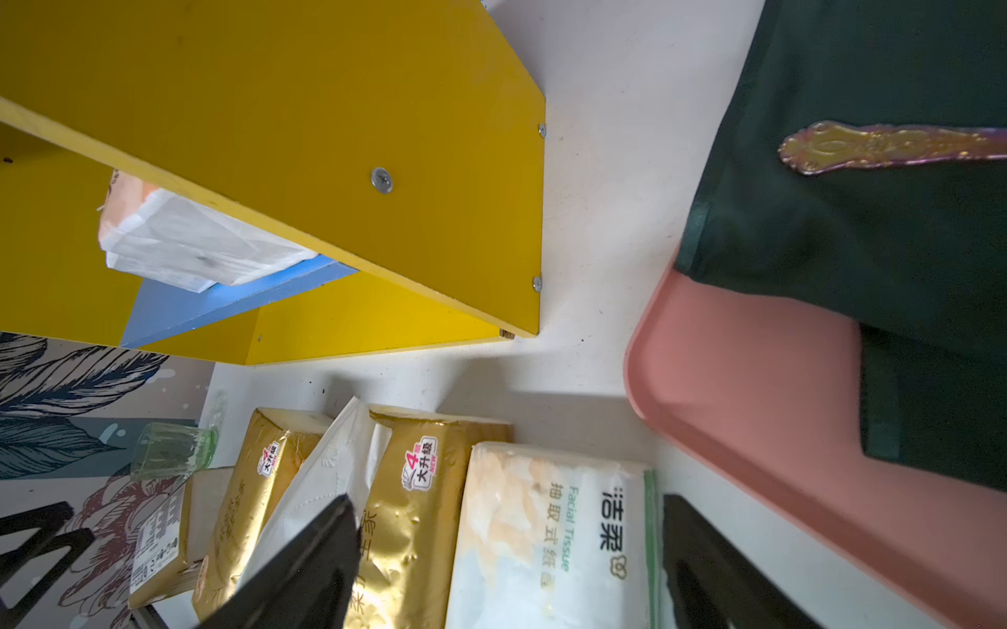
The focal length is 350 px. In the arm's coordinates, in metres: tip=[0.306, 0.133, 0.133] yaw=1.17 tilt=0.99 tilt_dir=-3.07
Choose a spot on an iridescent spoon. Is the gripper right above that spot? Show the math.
Iridescent spoon: pixel (826, 147)
Going straight down, the gripper lands at: (602, 494)
Gap right in the picture ~ 0.112 m
Gap up in the picture ~ 0.141 m
Picture right, in the arm's axes = (cos(yaw), sin(yaw)) = (cos(1.17), sin(1.17)) = (0.390, 0.921)
Picture up, in the arm's axes = (-sin(yaw), cos(yaw)) = (-0.921, 0.390)
Move = gap right * picture right + gap up * picture up = 0.112 * (0.390, 0.921) + 0.141 * (-0.921, 0.390) = (-0.086, 0.158) m
New position = tip + move = (0.306, 0.133) + (-0.086, 0.158) = (0.220, 0.291) m
Distance to move = sqrt((-0.086)**2 + 0.158**2) = 0.180 m
Lined up (within 0.02 m)? 0.180 >= 0.02, so no
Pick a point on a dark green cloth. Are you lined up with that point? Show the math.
Dark green cloth: pixel (882, 245)
Going straight down, the gripper lands at: (602, 494)
Gap right in the picture ~ 0.117 m
Gap up in the picture ~ 0.091 m
Picture right, in the arm's axes = (cos(yaw), sin(yaw)) = (cos(1.17), sin(1.17)) = (0.390, 0.921)
Picture up, in the arm's axes = (-sin(yaw), cos(yaw)) = (-0.921, 0.390)
Move = gap right * picture right + gap up * picture up = 0.117 * (0.390, 0.921) + 0.091 * (-0.921, 0.390) = (-0.038, 0.143) m
New position = tip + move = (0.306, 0.133) + (-0.038, 0.143) = (0.268, 0.276) m
Distance to move = sqrt((-0.038)**2 + 0.143**2) = 0.148 m
Lined up (within 0.02 m)? 0.148 >= 0.02, so no
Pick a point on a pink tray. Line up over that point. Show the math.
Pink tray: pixel (742, 368)
Going straight down, the gripper lands at: (602, 494)
Gap right in the picture ~ 0.059 m
Gap up in the picture ~ 0.052 m
Picture right, in the arm's axes = (cos(yaw), sin(yaw)) = (cos(1.17), sin(1.17)) = (0.390, 0.921)
Picture up, in the arm's axes = (-sin(yaw), cos(yaw)) = (-0.921, 0.390)
Move = gap right * picture right + gap up * picture up = 0.059 * (0.390, 0.921) + 0.052 * (-0.921, 0.390) = (-0.025, 0.075) m
New position = tip + move = (0.306, 0.133) + (-0.025, 0.075) = (0.281, 0.208) m
Distance to move = sqrt((-0.025)**2 + 0.075**2) = 0.079 m
Lined up before the move (within 0.02 m)? 0.079 >= 0.02, so no
